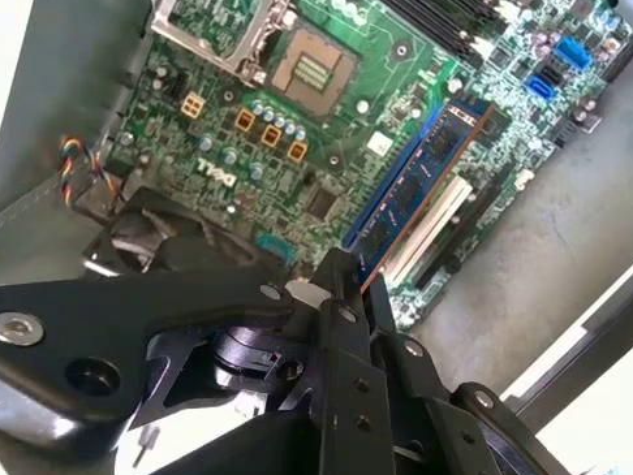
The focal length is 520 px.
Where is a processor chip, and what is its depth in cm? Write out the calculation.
Location: (315, 69)
Endpoints: (294, 101), (331, 39)
Span in pixels = sqrt((331 - 294)^2 + (101 - 39)^2) = 72 px
Real span ≈ 4.0 cm
Depth = focal length * real span / span in pixels = 520 * 4.0 / 72 = 28.9 cm
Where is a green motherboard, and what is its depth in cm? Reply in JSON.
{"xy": [274, 141], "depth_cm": 31.8}
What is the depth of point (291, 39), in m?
0.29
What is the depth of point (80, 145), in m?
0.27
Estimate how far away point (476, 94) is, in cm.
31.4
